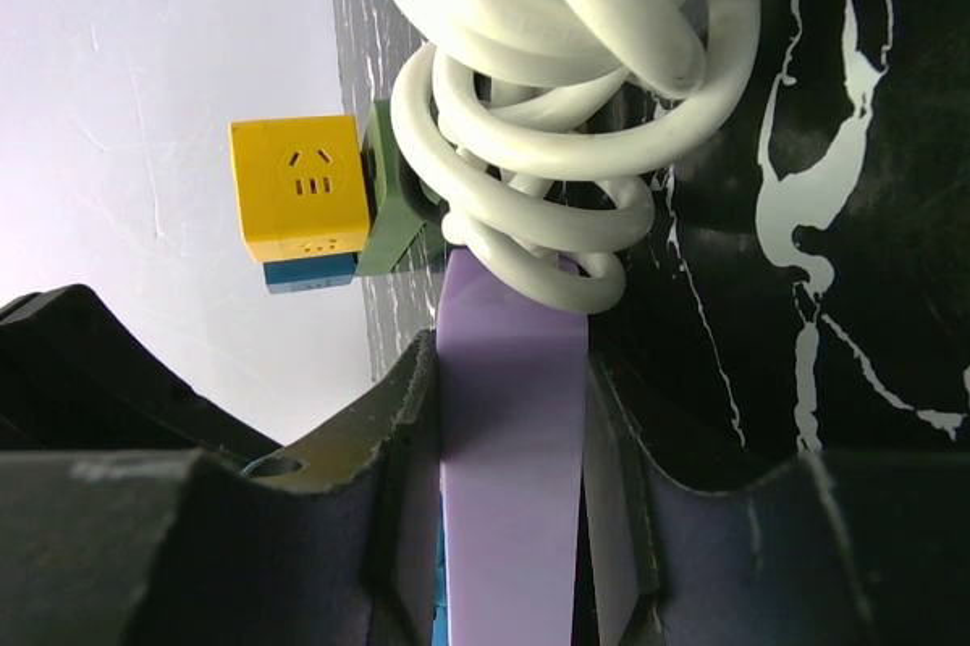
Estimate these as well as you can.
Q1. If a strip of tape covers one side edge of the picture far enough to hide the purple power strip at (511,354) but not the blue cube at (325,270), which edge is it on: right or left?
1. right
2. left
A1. 1

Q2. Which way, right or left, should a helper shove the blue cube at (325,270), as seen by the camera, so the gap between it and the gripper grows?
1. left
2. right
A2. 1

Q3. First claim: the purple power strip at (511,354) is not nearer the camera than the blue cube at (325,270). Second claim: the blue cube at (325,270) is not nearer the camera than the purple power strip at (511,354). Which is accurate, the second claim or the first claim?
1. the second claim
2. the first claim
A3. 1

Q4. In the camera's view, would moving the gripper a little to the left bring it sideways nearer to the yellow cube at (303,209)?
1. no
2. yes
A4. 2

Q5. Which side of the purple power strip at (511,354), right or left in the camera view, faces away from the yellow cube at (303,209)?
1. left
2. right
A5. 2

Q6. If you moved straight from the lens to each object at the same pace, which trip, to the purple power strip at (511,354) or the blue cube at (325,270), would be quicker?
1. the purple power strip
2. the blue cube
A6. 1

